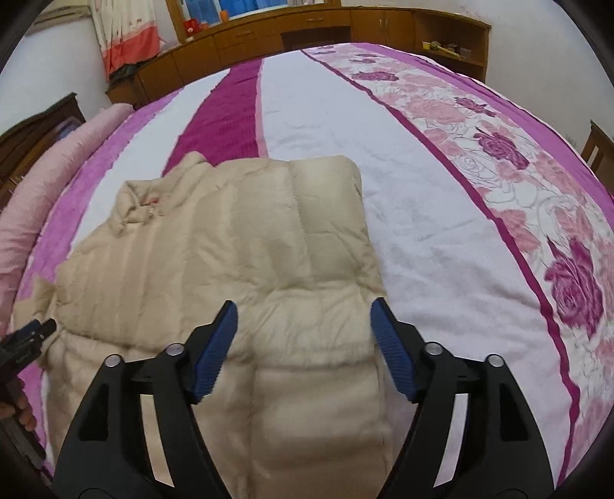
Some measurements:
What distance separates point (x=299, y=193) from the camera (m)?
0.17 m.
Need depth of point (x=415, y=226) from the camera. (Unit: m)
0.19 m.
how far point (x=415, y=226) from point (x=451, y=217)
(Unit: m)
0.04 m.
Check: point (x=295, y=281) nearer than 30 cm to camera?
Yes.
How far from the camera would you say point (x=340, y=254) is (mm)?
150 mm.
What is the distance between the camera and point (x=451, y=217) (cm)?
18 cm.
